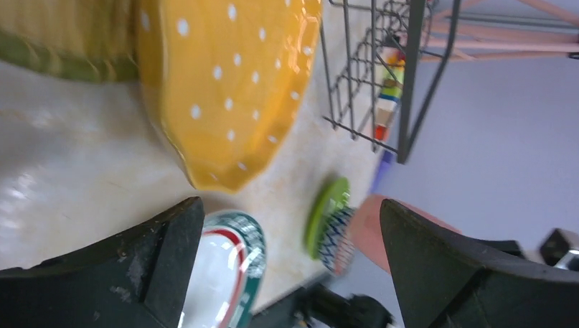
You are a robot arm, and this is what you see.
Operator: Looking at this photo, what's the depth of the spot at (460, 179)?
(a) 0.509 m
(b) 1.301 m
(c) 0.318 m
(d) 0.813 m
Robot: (d)
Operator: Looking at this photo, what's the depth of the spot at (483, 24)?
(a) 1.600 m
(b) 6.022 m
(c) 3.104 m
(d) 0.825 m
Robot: (d)
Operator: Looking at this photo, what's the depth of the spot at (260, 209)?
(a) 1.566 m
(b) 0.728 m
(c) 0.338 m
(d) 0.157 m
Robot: (c)
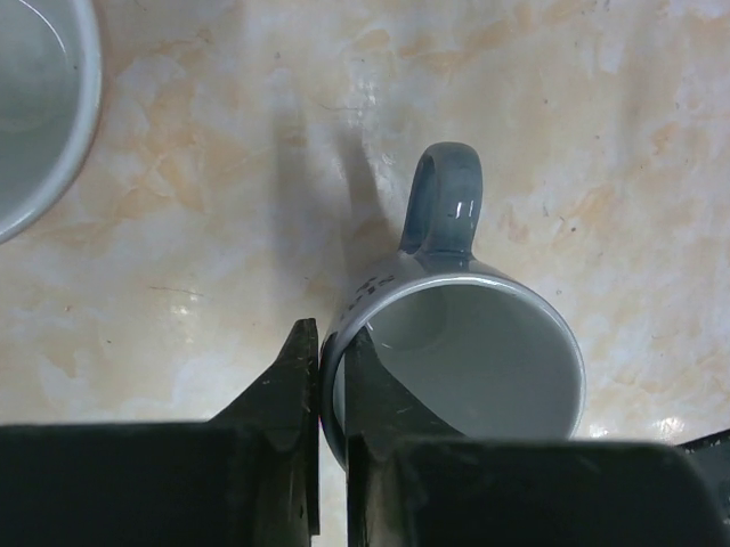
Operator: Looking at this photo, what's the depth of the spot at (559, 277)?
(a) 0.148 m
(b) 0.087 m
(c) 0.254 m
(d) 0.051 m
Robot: (c)
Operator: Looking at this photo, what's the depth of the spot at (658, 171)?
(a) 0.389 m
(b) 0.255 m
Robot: (b)
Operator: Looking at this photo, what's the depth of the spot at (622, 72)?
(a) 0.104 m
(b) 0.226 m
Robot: (b)
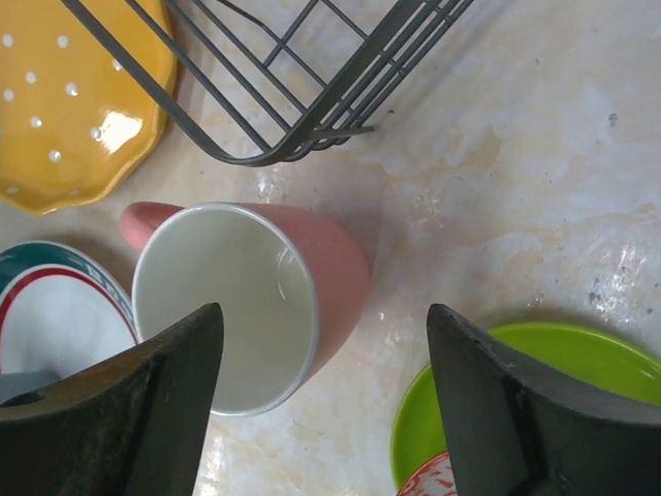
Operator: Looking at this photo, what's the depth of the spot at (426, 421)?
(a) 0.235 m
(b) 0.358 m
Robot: (a)
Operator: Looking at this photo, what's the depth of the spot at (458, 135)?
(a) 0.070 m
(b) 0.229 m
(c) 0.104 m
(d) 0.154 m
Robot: (b)
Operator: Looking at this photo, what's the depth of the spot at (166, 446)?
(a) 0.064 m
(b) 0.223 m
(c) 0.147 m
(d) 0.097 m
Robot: (d)
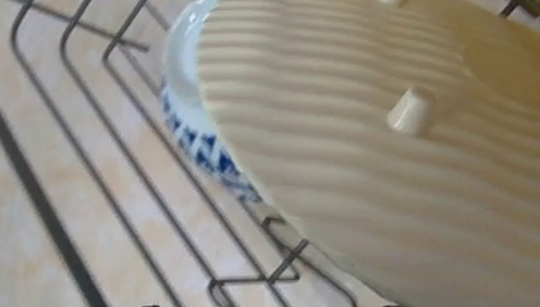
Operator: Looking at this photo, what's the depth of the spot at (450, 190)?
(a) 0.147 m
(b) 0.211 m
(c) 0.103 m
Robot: (a)
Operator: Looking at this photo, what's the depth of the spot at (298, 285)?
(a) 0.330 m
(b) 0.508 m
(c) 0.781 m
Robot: (a)
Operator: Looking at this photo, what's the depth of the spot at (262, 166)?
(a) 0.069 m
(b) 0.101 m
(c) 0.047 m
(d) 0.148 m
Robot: (d)
